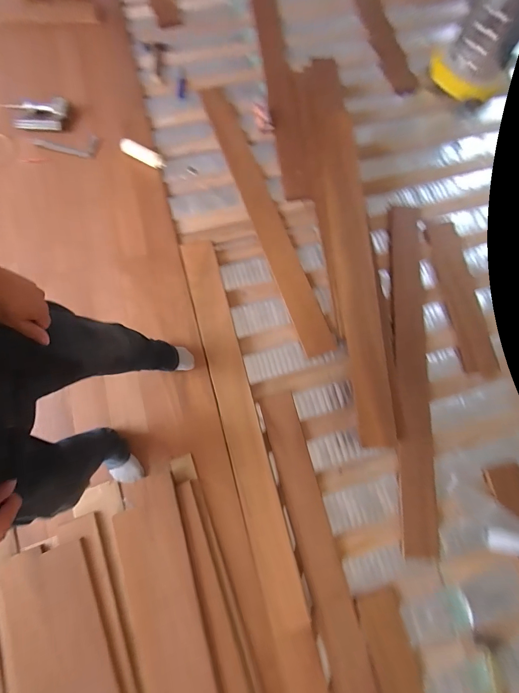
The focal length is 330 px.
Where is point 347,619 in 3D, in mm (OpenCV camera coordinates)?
(328, 1011, 1209)

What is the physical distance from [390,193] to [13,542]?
223.8 centimetres

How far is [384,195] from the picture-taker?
170.1 centimetres

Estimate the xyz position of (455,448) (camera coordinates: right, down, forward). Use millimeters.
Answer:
(866, 451, 1441)

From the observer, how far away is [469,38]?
1783mm

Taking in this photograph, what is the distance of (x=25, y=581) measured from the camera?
1152mm

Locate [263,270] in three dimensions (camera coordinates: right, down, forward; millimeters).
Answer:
(21, -372, 1588)

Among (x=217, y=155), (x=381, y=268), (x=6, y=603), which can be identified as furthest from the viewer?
(x=217, y=155)

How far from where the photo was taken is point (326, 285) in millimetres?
1540

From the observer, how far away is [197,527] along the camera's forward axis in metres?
1.29

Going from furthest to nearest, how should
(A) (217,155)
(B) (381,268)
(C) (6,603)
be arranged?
(A) (217,155), (B) (381,268), (C) (6,603)

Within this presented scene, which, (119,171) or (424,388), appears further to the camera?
(119,171)

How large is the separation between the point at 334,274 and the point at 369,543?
117.1 centimetres

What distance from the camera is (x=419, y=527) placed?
4.261ft

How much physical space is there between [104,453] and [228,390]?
1.678 feet

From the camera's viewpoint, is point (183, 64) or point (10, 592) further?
point (183, 64)

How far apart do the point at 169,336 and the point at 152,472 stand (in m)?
0.57

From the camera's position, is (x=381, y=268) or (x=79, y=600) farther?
(x=381, y=268)

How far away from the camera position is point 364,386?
1.59 metres

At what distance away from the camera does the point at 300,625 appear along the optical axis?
116.4 cm

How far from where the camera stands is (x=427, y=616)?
1.25m

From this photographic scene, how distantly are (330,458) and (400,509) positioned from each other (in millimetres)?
349

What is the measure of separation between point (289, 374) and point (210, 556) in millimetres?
785
